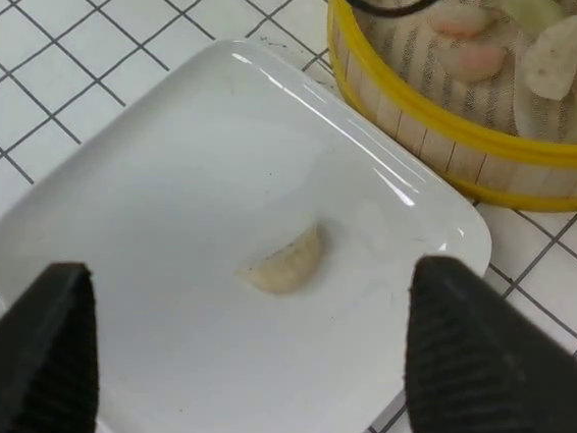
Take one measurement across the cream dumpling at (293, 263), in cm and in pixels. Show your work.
Physical size ≈ 5.0 cm
Opposite edges: (257, 287), (326, 243)
Size in pixels = √((326 − 257)² + (287 − 243)²) = 82 px
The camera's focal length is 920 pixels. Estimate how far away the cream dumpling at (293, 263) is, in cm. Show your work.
Distance from the camera = focal length × physical size / size in pixels = 920 × 5.0 / 82 = 56.1 cm
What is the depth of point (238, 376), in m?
0.526
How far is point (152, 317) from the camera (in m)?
0.548
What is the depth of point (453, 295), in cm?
10.1
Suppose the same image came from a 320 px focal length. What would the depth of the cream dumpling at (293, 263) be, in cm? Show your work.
Distance from the camera = focal length × physical size / size in pixels = 320 × 5.0 / 82 = 19.5 cm
